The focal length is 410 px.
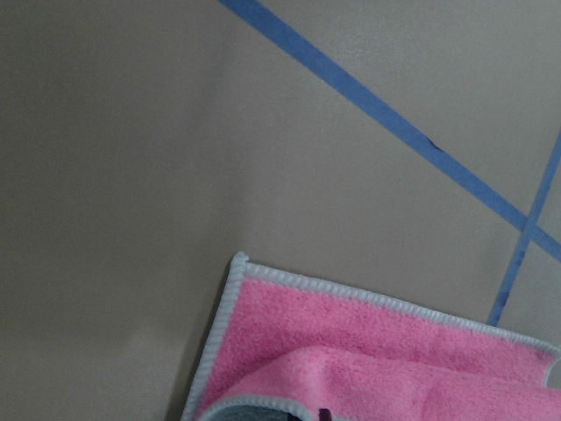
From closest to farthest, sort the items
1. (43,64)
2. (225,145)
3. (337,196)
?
(43,64), (225,145), (337,196)

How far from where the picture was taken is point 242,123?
170mm

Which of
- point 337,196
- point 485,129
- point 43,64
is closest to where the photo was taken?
point 43,64

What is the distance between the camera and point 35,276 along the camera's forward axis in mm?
143

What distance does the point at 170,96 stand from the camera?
156 mm

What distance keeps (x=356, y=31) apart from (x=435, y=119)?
64 mm

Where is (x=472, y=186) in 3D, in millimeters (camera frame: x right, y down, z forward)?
(109, -15, 231)

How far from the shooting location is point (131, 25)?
0.15m

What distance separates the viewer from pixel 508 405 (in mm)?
219

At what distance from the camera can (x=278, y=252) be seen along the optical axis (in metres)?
0.18

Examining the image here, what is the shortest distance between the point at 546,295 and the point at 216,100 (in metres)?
0.25

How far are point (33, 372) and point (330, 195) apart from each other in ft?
0.45

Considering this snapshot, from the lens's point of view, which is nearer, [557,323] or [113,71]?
[113,71]

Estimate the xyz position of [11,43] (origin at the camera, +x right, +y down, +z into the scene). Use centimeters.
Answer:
(-8.8, -5.6, 13.3)

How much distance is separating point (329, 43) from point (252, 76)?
41mm

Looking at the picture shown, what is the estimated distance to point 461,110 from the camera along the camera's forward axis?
0.729 feet

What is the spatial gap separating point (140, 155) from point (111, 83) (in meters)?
0.03

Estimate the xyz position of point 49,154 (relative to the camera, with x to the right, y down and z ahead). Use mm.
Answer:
(-80, -20, 141)

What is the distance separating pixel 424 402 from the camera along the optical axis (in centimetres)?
20.0

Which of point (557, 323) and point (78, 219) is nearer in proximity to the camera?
point (78, 219)

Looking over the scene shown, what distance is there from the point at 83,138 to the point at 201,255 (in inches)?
2.45

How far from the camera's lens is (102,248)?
0.15 meters

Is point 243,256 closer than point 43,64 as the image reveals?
No
